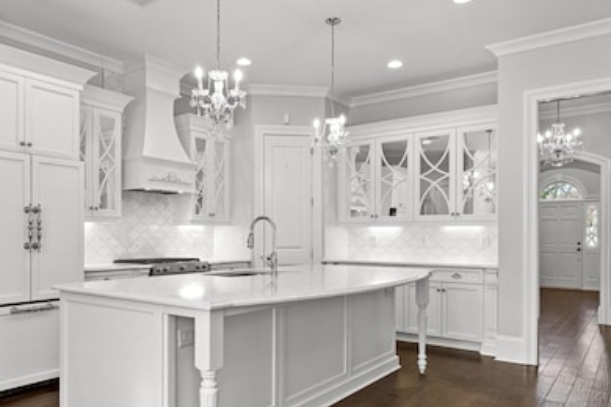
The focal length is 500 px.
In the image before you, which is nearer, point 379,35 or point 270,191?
point 379,35

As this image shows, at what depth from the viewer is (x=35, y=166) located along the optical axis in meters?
3.56

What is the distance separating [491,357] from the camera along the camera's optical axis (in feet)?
16.3

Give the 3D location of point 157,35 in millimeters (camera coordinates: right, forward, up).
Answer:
(-1341, 4444, 1510)

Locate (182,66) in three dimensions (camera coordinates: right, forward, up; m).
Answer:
(-1.31, 5.23, 1.44)

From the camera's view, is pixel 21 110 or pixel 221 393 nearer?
pixel 221 393

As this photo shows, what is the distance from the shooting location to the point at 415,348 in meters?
5.41

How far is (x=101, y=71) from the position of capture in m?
4.96

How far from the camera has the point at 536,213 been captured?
4804 millimetres

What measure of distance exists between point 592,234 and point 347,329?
29.8ft

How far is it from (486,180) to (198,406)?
413 centimetres

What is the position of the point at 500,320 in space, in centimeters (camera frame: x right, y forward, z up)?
(182, 490, -111)

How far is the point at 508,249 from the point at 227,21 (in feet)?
10.7

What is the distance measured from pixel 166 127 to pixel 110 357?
3.12 m

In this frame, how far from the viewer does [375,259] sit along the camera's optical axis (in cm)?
644

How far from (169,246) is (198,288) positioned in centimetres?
316

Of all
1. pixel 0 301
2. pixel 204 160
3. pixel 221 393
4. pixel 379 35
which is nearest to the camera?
pixel 221 393

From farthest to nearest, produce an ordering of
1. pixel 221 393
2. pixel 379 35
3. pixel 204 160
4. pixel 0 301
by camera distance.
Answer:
pixel 204 160 → pixel 379 35 → pixel 0 301 → pixel 221 393

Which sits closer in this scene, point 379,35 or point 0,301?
point 0,301

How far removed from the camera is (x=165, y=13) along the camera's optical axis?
4027 millimetres

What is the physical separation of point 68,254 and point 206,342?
2256 mm

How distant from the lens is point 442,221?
5.73m

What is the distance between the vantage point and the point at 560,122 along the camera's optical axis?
7423 mm
